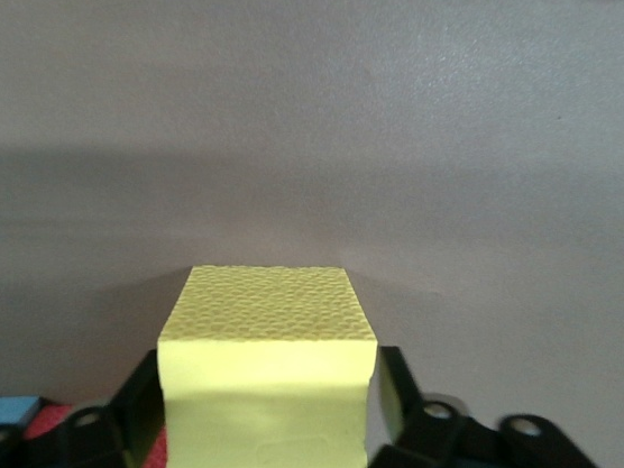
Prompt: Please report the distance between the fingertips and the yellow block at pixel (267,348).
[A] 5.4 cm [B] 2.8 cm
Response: A

